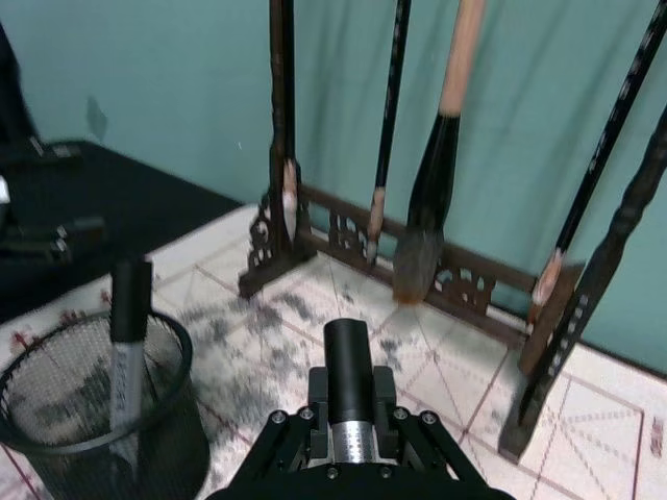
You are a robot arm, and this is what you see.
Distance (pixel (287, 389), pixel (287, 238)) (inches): 5.8
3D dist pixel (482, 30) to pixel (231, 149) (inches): 13.0
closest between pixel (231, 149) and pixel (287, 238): pixel (287, 238)
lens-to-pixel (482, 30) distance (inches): 12.5
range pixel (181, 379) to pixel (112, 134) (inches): 24.0
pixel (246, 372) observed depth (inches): 12.6
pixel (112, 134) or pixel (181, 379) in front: pixel (181, 379)
